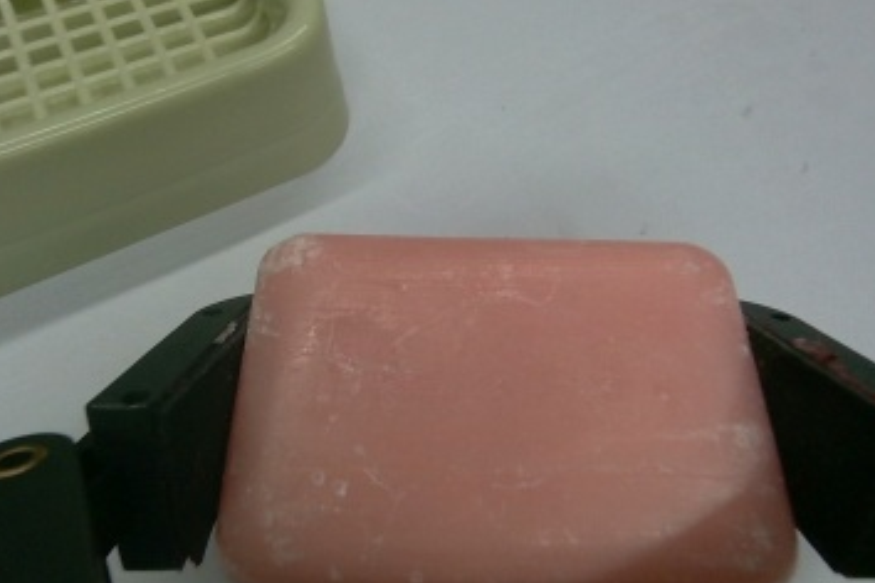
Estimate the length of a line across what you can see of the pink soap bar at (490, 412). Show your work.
Physical size ≈ 7.1 cm
Opposite edges: (236, 412), (765, 412)
Size in the image = 765 - 236 = 529 px
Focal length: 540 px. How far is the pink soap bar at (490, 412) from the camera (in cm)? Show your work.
Distance from the camera = focal length · physical size / size in the image = 540 · 7.1 / 529 = 7.2 cm
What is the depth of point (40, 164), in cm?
9.9
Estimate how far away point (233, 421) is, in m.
0.073
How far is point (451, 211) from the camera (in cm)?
13.0
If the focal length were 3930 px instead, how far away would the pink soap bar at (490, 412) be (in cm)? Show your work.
Distance from the camera = focal length · physical size / size in the image = 3930 · 7.1 / 529 = 52.7 cm
